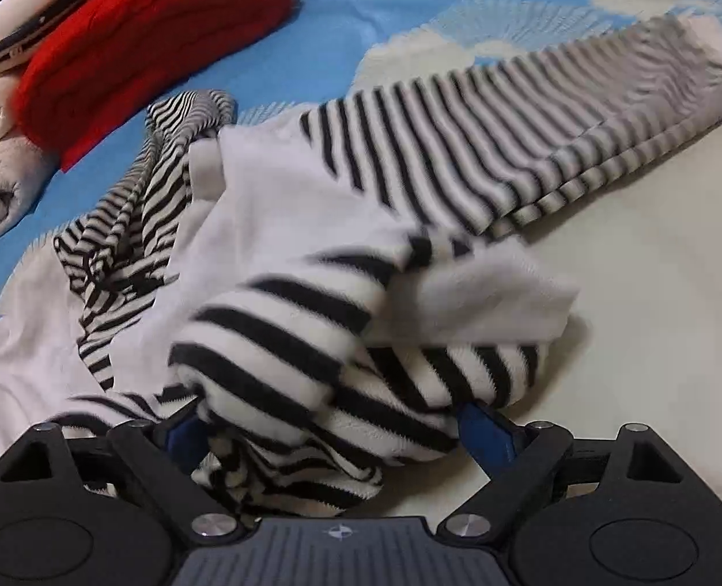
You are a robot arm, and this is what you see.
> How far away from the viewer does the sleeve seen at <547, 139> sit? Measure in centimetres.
approx. 23.4 cm
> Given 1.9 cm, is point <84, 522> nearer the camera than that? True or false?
false
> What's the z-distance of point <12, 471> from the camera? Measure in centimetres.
approx. 6.0 cm
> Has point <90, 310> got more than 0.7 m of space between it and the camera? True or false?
false
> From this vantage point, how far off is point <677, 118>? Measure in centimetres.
approx. 21.0 cm
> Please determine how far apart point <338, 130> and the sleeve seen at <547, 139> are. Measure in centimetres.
approx. 14.4 cm
